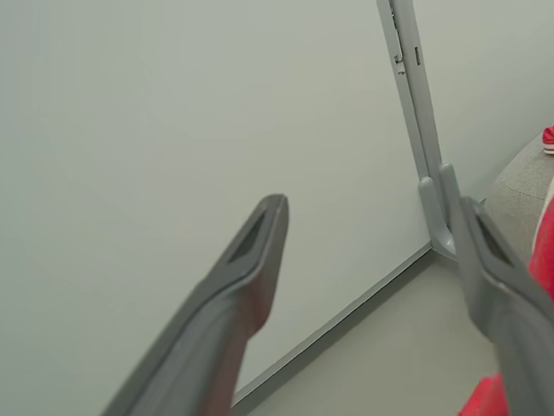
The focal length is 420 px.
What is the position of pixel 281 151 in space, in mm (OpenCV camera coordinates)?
(10, -97, 728)

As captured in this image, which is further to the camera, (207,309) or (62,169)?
(62,169)

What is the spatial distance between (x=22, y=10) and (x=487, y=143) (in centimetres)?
89.6

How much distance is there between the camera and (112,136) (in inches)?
24.10

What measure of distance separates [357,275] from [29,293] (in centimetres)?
56.9

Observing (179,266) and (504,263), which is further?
(179,266)

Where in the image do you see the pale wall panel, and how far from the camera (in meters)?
(65, 62), 0.559 meters

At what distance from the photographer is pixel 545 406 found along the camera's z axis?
0.064 meters

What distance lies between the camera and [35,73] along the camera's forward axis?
550mm

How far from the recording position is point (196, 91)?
0.641 metres

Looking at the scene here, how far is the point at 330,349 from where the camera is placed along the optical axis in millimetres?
888

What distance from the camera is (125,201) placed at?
2.123ft

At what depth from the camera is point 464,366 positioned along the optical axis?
2.361 feet

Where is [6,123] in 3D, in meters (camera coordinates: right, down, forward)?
(-0.320, -0.101, 0.555)

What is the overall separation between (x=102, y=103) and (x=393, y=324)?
2.229 feet

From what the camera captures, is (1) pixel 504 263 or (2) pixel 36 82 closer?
(1) pixel 504 263

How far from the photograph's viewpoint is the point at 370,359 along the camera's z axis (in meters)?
0.825
